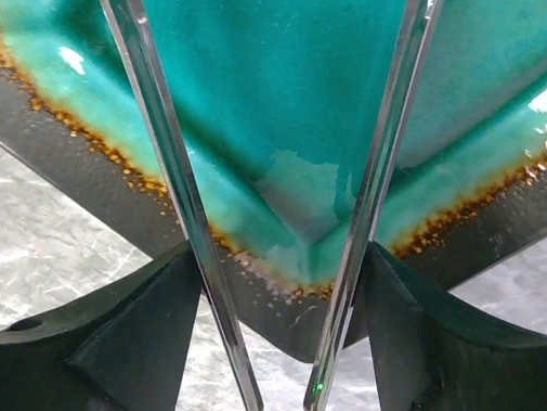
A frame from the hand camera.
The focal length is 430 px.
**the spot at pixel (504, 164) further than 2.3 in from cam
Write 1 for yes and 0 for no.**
1

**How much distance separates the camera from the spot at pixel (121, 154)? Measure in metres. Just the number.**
0.156

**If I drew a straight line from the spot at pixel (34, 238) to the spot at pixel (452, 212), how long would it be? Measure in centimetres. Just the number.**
18.5

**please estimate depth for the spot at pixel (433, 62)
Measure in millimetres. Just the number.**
131

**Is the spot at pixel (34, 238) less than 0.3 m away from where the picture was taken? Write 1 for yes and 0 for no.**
1

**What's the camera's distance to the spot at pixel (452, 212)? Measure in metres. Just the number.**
0.152

